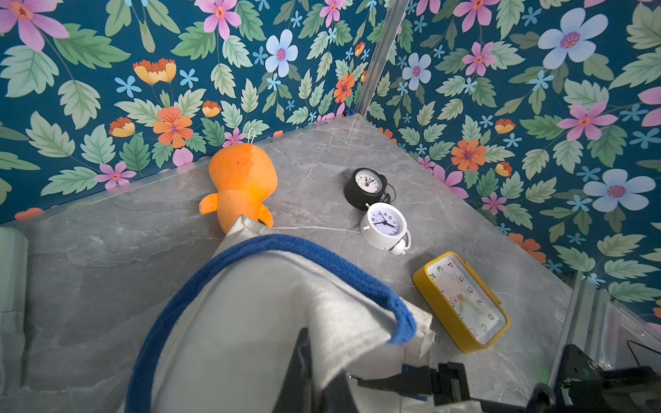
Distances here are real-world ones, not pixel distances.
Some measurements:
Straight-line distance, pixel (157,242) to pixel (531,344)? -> 69.4 centimetres
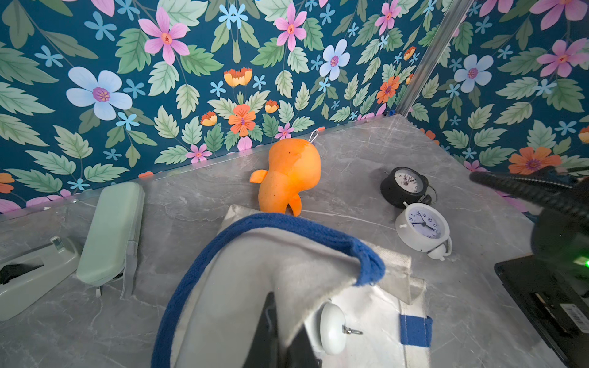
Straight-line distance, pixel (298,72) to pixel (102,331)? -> 57.4 centimetres
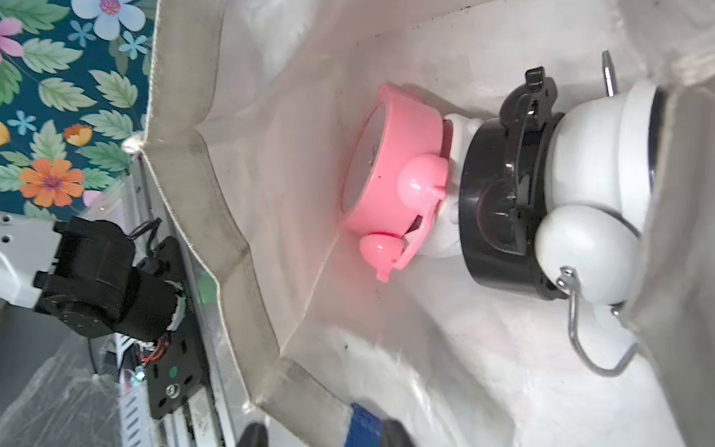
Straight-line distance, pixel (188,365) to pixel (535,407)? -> 32.7 centimetres
